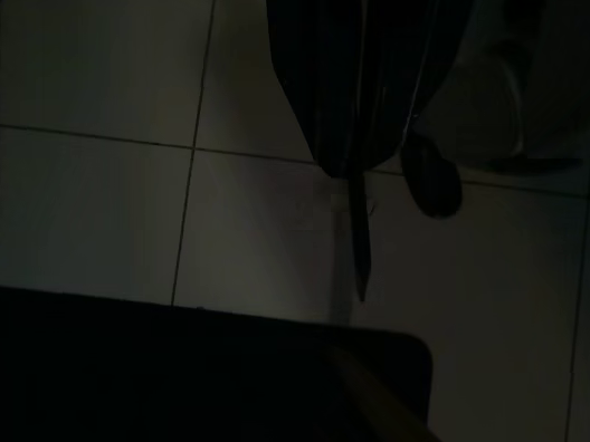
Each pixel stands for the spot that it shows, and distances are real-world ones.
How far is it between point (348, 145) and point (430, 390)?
64.8 centimetres

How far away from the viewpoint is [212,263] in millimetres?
666

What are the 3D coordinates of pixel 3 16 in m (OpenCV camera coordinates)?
(-0.441, -0.311, 0.683)

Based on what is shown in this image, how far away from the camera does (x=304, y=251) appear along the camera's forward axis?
656mm

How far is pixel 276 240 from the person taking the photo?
65.9cm

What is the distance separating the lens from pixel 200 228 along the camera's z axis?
66.6 cm

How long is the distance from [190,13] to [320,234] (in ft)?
1.258

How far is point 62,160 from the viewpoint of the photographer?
2.220 feet

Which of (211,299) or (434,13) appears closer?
(434,13)

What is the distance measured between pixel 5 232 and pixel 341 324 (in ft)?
1.715

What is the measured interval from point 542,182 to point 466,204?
117 millimetres

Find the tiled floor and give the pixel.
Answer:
[88,77]

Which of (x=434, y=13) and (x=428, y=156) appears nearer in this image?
(x=434, y=13)

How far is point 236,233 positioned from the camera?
66.3 centimetres

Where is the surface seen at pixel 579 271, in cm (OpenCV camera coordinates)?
(42.1, 7.5, 63.2)

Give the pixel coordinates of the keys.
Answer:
(360, 239)

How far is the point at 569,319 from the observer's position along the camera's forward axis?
637 millimetres

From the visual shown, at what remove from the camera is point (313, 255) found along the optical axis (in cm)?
65.5
